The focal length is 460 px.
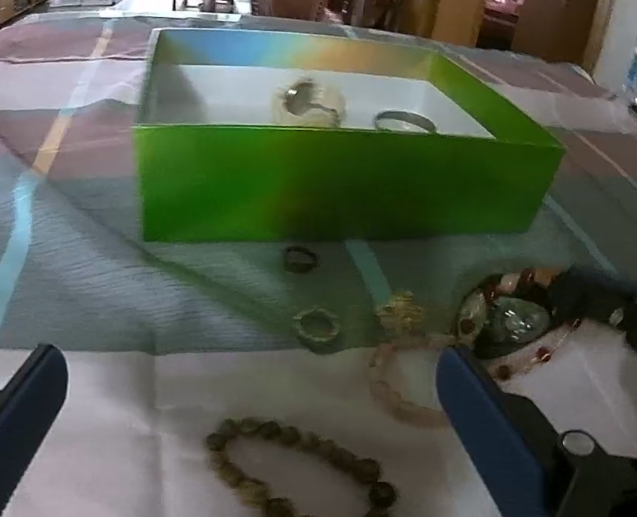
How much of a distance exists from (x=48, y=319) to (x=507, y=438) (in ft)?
0.648

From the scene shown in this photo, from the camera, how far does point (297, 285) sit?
241 mm

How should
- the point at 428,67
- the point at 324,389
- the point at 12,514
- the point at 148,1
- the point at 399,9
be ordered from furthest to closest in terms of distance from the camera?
the point at 148,1 → the point at 399,9 → the point at 428,67 → the point at 324,389 → the point at 12,514

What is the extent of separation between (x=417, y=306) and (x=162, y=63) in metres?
0.291

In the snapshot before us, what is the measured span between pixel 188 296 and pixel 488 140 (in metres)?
0.189

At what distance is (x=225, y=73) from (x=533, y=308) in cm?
31.3

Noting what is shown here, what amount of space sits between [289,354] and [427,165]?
13.0 cm

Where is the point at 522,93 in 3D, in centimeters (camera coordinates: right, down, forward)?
(31.4, -23.6, 60.6)

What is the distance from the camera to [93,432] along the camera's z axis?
0.511 feet

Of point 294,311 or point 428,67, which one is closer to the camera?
point 294,311

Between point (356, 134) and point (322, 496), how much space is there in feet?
0.551

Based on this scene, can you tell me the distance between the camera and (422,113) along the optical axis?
0.439 metres

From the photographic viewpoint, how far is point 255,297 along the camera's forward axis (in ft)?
0.750

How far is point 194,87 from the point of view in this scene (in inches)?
14.71

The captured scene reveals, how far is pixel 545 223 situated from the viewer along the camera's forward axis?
0.340m

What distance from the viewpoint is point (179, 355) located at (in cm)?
19.3

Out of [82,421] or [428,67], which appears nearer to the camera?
[82,421]

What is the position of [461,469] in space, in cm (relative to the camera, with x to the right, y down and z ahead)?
(6.4, 9.0, 17.5)

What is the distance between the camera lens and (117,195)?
10.61 inches

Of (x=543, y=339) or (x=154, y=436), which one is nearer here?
(x=154, y=436)

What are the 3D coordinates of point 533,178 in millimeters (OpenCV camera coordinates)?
(148, -51, 284)

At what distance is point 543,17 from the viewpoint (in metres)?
2.752

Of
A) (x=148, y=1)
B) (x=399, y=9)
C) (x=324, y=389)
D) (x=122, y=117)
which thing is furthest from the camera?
(x=148, y=1)
